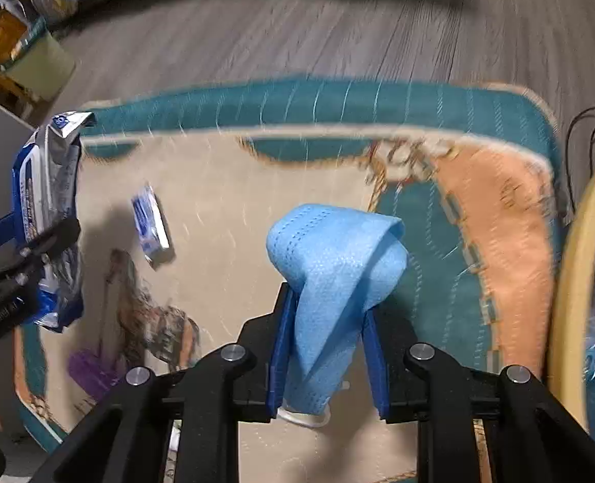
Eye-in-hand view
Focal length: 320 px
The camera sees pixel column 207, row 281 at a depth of 0.20 metres.
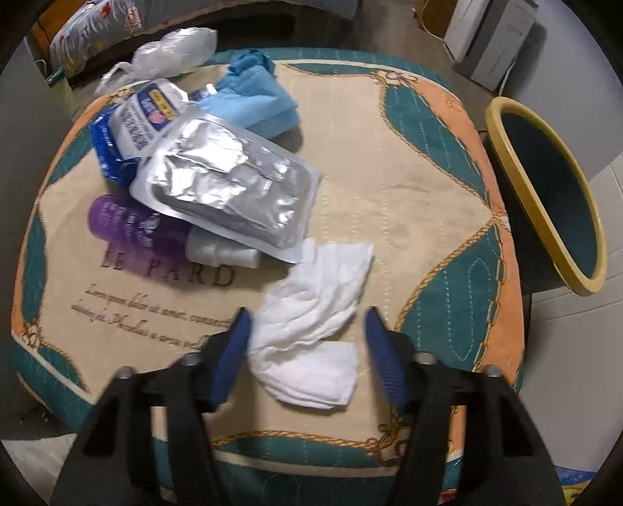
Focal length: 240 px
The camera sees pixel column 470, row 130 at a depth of 0.17 metres.
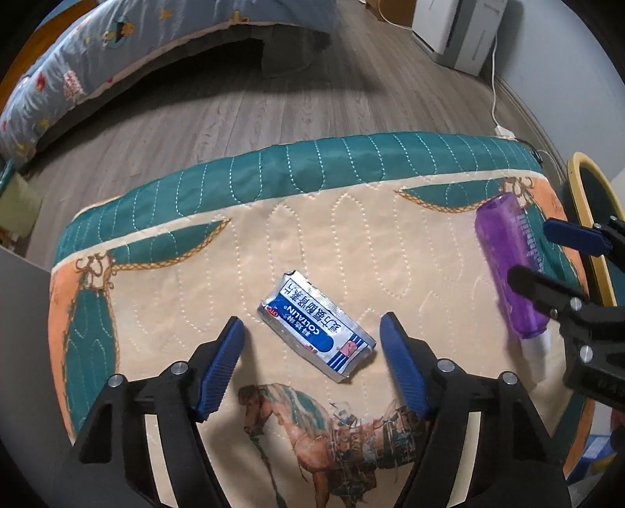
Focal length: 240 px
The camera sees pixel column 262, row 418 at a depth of 0.11 metres.
